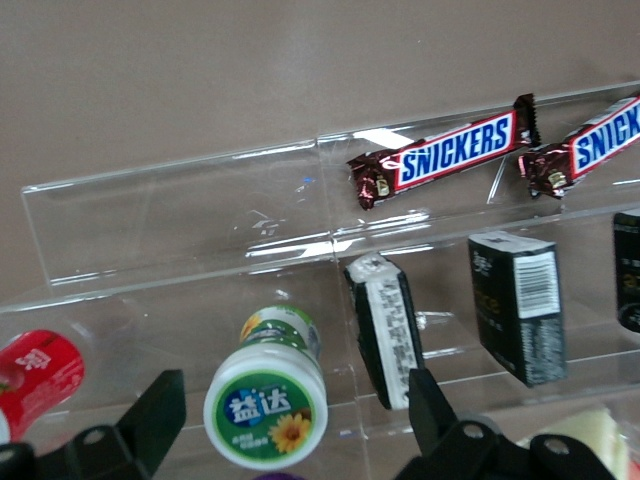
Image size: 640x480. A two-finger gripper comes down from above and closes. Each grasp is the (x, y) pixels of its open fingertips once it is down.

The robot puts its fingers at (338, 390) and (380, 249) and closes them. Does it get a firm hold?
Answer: No

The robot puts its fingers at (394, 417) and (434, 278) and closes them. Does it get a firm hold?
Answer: No

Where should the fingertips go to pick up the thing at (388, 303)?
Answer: [[339, 336], [428, 314]]

